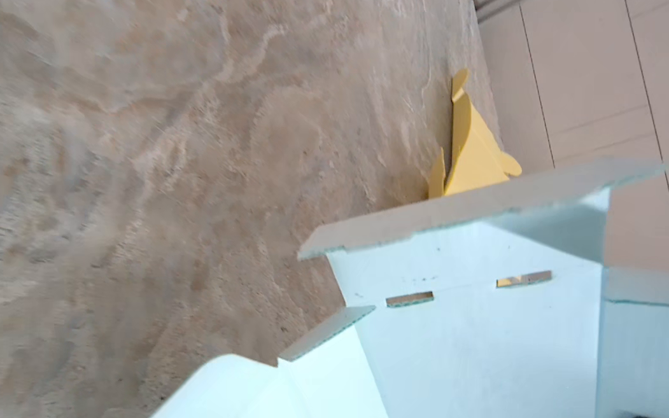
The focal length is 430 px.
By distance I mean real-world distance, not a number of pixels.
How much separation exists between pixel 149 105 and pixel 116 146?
3.2 centimetres

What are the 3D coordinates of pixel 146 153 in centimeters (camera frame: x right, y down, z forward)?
(-10.2, -2.7, 22.0)

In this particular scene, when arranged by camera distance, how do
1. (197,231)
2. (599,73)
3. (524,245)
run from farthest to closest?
(599,73)
(197,231)
(524,245)

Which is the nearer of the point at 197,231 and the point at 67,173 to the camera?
the point at 67,173

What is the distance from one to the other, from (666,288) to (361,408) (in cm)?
14.1

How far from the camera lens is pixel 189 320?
0.218m

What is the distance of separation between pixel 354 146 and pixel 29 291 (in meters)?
0.266

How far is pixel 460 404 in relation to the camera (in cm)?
22.1

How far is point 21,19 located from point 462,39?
569 mm

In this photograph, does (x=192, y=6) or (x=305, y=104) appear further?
(x=305, y=104)

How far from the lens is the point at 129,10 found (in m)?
0.231

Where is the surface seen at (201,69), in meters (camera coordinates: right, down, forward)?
(-0.084, -0.080, 0.262)

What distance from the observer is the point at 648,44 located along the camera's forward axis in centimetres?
64.2

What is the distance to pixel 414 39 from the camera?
0.512 metres

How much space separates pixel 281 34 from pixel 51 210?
8.32 inches

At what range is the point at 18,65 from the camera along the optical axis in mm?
181

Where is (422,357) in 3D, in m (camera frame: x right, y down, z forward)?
(0.041, 0.068, 0.208)

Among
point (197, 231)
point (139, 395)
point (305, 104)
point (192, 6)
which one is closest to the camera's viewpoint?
point (139, 395)

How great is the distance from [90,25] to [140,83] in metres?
0.034

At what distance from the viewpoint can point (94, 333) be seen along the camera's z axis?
180mm

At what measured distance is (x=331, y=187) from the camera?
0.338 meters

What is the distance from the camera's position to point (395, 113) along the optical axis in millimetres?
444

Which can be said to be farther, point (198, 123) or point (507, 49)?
point (507, 49)
